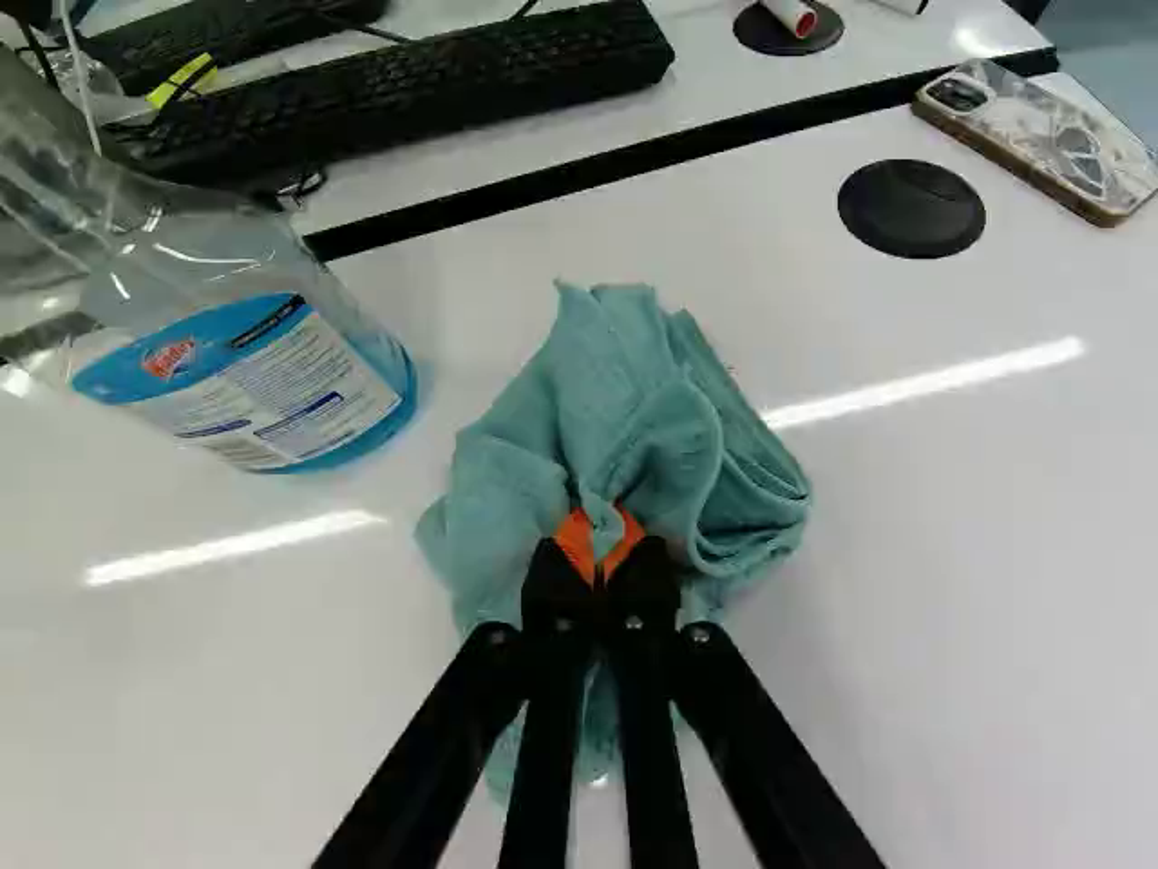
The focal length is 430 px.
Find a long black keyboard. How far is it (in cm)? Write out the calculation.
Pixel: (398, 100)
Edges: (140, 155), (663, 32)
Apparent size = sqrt((663 - 140)^2 + (155 - 32)^2) = 537 px
True size ≈ 43.6 cm
Depth = focal length * true size / apparent size = 430 * 43.6 / 537 = 34.9 cm
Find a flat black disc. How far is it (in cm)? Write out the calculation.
Pixel: (909, 209)
Edges: (838, 210), (985, 210)
Apparent size = 985 - 838 = 147 px
True size ≈ 9.1 cm
Depth = focal length * true size / apparent size = 430 * 9.1 / 147 = 26.6 cm
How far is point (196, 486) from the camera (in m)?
0.258
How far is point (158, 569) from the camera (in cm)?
24.0
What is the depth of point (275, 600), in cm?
22.6
